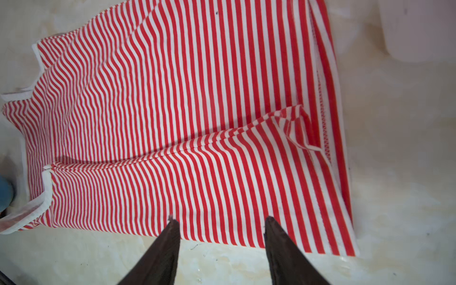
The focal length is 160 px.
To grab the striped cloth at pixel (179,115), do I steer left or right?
left
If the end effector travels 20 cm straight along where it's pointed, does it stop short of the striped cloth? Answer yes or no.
no
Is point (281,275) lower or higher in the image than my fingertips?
lower
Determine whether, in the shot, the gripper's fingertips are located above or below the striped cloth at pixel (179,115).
below
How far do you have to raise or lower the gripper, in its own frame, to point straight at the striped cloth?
2.5 cm up
